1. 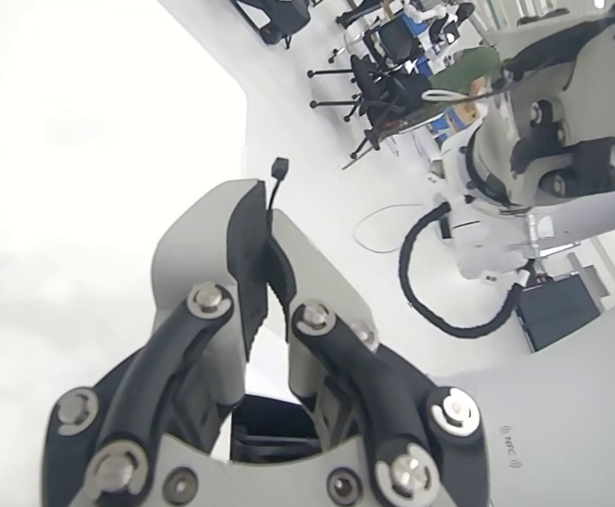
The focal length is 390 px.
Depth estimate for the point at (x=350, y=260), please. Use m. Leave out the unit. 2.51
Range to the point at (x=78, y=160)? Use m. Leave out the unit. 0.32
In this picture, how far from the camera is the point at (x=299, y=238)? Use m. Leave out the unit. 0.12
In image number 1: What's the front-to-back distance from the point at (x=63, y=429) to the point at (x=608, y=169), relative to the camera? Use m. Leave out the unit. 0.09
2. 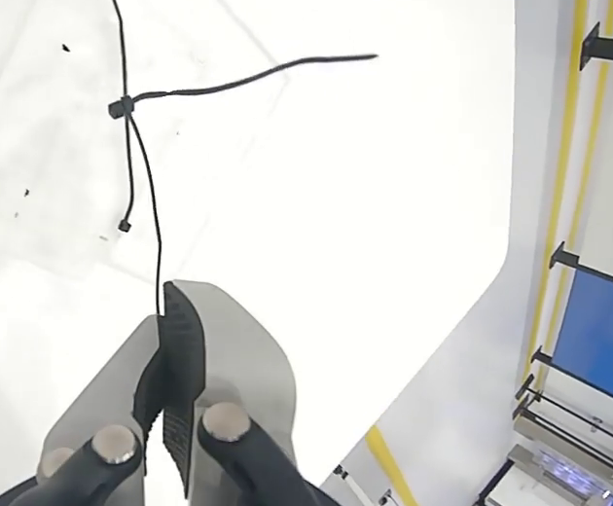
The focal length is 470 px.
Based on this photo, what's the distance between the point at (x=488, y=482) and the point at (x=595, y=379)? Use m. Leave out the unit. 1.91
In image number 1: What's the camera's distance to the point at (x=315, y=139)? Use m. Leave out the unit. 2.66
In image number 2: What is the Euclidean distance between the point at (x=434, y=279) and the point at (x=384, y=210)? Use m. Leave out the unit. 0.15
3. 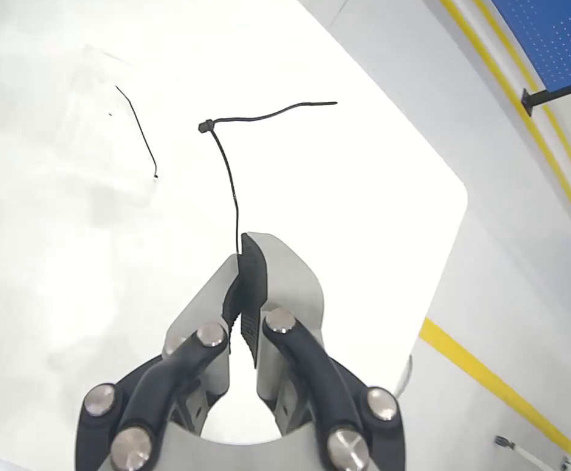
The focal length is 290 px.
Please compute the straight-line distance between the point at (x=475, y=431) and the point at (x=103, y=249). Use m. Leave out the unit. 2.09
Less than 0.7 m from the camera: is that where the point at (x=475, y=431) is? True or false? False.
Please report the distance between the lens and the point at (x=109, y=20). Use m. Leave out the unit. 0.27
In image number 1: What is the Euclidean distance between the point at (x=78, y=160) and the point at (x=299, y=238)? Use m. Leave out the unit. 0.29
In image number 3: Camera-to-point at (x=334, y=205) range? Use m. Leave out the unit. 0.40
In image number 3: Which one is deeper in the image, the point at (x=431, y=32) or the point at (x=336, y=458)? point at (x=431, y=32)
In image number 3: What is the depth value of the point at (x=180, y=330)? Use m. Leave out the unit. 0.08
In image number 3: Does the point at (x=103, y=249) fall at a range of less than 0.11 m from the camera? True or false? False.
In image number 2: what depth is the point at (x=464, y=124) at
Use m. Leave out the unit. 0.42
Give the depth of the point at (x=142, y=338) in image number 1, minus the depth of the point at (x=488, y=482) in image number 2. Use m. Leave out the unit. -4.92
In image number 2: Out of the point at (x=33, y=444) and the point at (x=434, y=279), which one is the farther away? point at (x=434, y=279)
